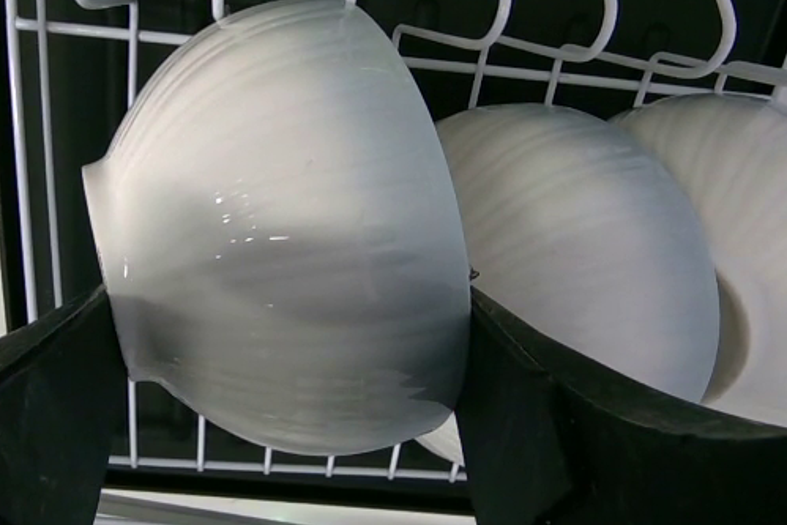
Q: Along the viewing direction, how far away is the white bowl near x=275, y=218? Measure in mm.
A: 112 millimeters
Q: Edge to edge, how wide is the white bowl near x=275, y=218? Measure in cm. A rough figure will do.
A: 7 centimeters
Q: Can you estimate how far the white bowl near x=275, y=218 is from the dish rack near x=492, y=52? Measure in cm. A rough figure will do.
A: 16 centimeters
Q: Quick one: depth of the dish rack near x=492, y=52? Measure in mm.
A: 242 millimeters
